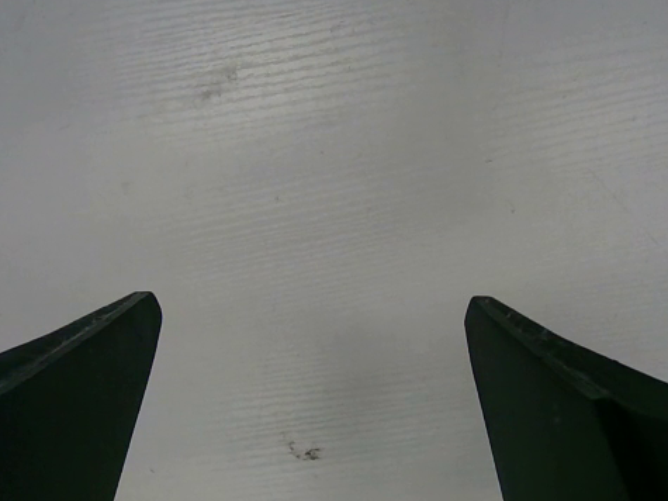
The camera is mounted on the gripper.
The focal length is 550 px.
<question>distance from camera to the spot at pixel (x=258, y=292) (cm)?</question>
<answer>27.3</answer>
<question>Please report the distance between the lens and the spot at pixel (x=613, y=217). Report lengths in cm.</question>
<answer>25.8</answer>
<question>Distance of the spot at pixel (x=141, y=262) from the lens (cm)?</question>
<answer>27.5</answer>
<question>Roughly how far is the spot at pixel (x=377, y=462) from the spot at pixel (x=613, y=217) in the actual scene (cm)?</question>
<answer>16.7</answer>
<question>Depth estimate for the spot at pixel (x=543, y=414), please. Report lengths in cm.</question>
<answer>9.7</answer>
